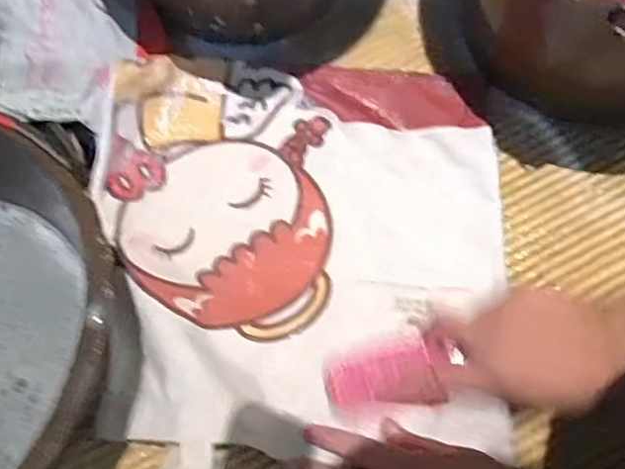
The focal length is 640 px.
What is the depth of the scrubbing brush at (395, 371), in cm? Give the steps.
Edge pixels: (325, 373), (450, 366)
Actual size across the line of sight: about 9.2 cm
Size in pixels = sqrt((450 - 325)^2 + (373 - 366)^2) = 125 px
Depth = focal length * actual size / size in pixels = 640 * 9.2 / 125 = 47.1 cm
